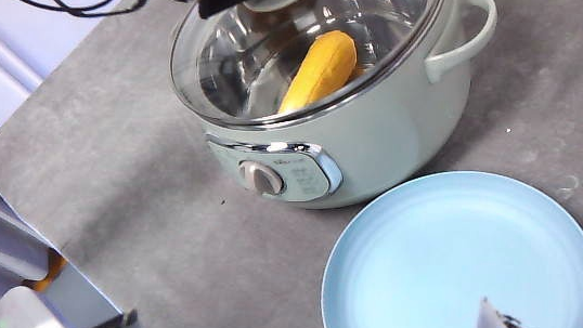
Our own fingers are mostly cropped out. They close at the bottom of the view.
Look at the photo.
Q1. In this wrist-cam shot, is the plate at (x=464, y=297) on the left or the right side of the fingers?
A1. The answer is right.

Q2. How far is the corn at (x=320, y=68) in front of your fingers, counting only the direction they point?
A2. Close to 34.9 cm.

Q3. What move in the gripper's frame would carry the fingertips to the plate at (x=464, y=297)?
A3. In gripper coordinates, the offset from the fingertips to the plate at (x=464, y=297) is 11.6 cm to the right, 11.2 cm down and 21.5 cm forward.

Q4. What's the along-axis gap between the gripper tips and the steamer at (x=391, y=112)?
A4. 25.1 cm.

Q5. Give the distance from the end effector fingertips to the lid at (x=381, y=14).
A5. It measures 41.7 cm.

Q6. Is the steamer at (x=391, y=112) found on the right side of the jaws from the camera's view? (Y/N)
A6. Y.

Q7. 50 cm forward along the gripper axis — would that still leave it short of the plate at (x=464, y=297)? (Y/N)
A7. N.

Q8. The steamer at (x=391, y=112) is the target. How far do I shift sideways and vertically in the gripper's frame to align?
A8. It's 5.8 cm to the right and 2.3 cm up in the gripper's frame.

